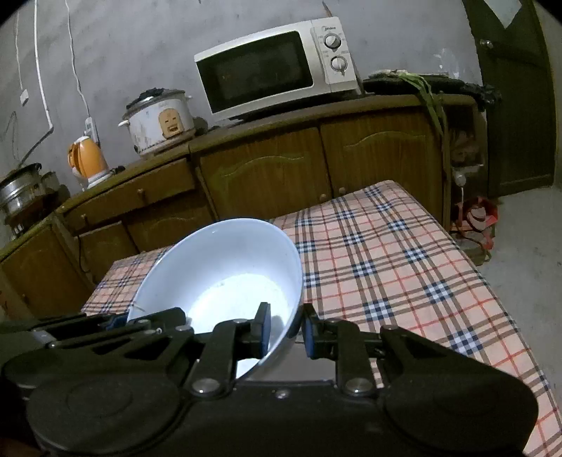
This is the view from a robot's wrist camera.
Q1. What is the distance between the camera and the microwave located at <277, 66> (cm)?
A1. 64.2cm.

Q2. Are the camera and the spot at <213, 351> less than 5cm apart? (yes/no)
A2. No.

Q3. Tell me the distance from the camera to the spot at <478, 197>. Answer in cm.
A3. 88.3cm.

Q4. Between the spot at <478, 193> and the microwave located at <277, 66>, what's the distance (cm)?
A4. 95.2cm.

